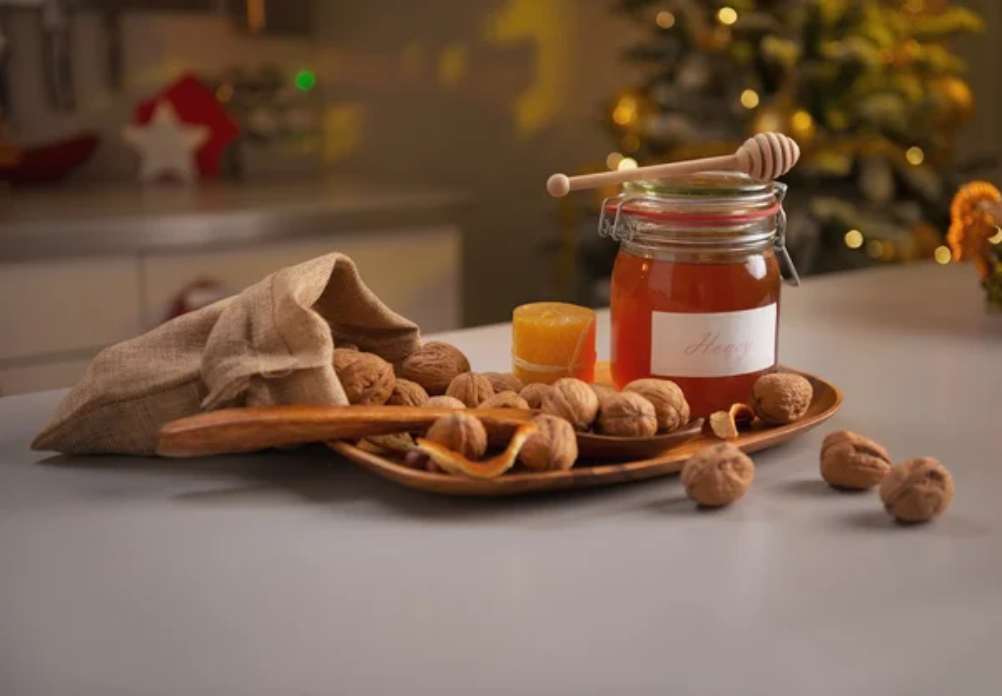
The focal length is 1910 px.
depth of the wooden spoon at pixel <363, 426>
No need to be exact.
Around 46 inches.

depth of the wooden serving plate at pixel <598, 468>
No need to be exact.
Around 44 inches.

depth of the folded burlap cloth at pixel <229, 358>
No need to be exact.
Around 47 inches.

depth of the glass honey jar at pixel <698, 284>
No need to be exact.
Around 48 inches.

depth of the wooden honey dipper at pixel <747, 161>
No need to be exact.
Around 48 inches.

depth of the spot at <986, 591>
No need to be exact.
Around 40 inches.

